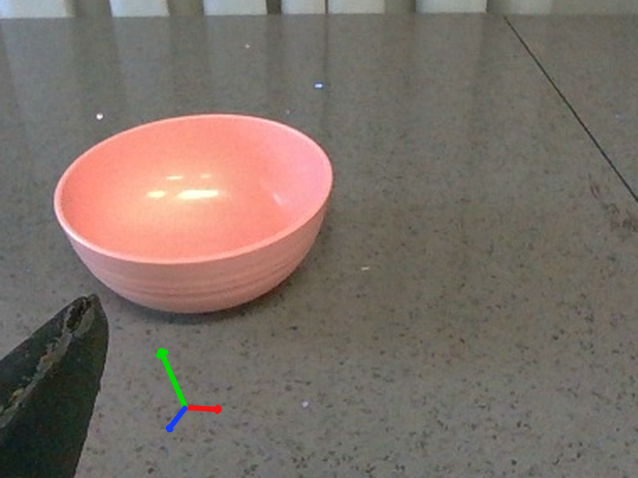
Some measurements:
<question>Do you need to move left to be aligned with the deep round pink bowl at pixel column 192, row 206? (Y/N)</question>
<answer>Y</answer>
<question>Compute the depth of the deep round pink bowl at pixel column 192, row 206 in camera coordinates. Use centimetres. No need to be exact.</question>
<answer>Around 39cm</answer>
